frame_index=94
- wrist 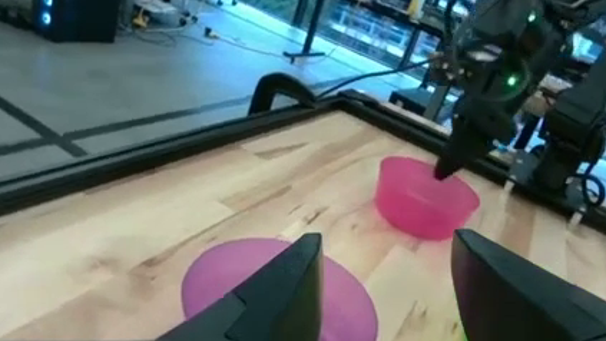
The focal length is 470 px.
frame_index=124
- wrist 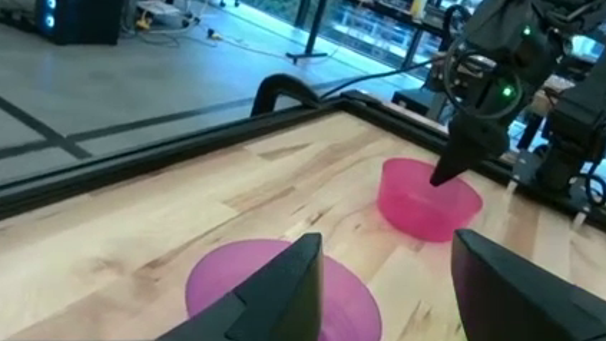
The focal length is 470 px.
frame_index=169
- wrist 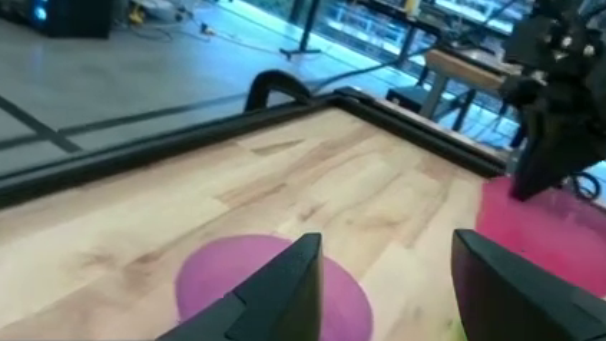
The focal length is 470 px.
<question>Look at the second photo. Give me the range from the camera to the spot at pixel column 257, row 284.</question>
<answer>0.08 meters</answer>
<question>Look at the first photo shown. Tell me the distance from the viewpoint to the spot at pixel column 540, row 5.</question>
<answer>0.44 meters</answer>
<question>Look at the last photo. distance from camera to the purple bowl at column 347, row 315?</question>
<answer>0.31 meters</answer>
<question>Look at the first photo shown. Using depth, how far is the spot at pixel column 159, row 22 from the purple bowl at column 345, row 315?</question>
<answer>4.36 meters</answer>
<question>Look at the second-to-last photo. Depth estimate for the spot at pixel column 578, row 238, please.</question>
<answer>0.60 meters</answer>
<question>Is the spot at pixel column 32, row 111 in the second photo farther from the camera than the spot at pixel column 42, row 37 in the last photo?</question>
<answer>no</answer>
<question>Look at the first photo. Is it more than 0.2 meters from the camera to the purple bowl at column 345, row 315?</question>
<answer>yes</answer>
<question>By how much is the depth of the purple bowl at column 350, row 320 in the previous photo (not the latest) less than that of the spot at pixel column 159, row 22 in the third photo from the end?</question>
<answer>3.92 meters</answer>
